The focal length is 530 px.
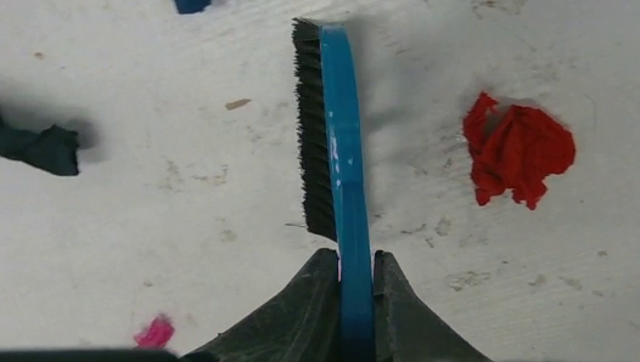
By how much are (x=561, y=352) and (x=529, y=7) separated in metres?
0.17

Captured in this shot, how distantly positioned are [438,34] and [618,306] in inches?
6.30

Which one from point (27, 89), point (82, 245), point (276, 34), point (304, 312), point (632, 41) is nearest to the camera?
point (304, 312)

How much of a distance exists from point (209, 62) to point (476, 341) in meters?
0.19

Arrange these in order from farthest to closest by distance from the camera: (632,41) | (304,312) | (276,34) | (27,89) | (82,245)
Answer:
(82,245) → (27,89) → (276,34) → (632,41) → (304,312)

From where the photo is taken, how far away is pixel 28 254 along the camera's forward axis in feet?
1.04

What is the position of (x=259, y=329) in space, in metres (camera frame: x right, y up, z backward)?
(-0.010, -0.024, -0.086)

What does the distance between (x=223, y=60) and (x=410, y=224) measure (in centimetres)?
11.5

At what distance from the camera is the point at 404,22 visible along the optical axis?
0.713 ft

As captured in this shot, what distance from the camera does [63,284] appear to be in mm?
322

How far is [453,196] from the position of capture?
9.53 inches

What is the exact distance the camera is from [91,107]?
0.27 m

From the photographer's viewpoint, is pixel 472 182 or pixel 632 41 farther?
pixel 472 182

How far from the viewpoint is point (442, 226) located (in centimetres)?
24.9

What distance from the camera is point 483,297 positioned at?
0.851 feet

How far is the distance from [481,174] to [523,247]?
48mm

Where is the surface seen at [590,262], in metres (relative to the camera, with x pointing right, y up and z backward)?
(0.130, -0.039, -0.238)

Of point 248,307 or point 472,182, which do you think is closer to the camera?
point 472,182

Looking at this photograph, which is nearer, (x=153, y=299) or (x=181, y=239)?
(x=181, y=239)

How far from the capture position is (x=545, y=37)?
0.675ft

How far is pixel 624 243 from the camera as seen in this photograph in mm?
230

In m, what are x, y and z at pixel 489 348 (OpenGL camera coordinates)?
(0.091, -0.090, -0.271)

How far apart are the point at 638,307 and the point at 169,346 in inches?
10.31
